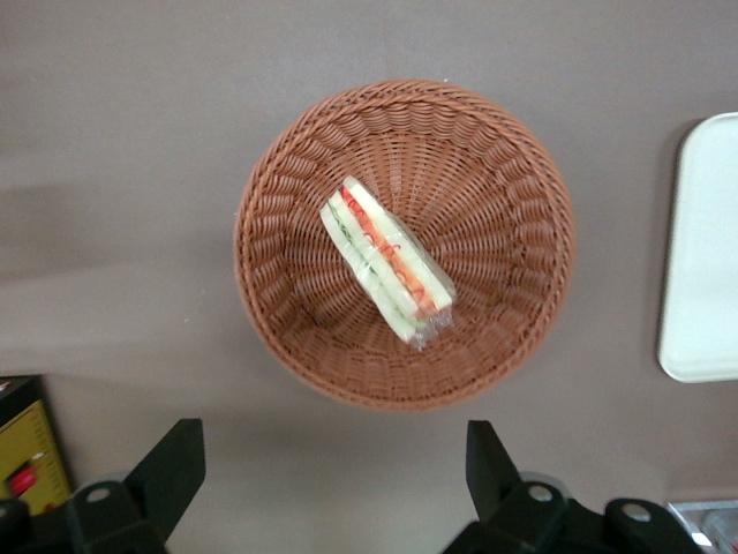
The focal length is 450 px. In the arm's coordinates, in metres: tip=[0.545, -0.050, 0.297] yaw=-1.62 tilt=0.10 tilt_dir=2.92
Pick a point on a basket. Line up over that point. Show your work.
Basket: at (277, 289)
Going straight down, the gripper lands at: (359, 283)
Offset right in the picture ~ -0.080 m
Offset up in the picture ~ -0.022 m
Picture right, in the arm's axes = (cos(yaw), sin(yaw)) = (cos(-1.62), sin(-1.62)) = (-0.049, -0.999)
Picture up, in the arm's axes = (-sin(yaw), cos(yaw)) = (0.999, -0.049)
Move = offset right * picture right + offset up * picture up = -0.080 * (-0.049, -0.999) + (-0.022) * (0.999, -0.049) = (-0.018, 0.081) m
Target = tip + move = (0.545, -0.050) + (-0.018, 0.081) = (0.527, 0.031) m
Distance to move = sqrt((-0.018)**2 + 0.081**2) = 0.083 m
Lined up before the move (within 0.02 m)? 0.083 >= 0.02, so no
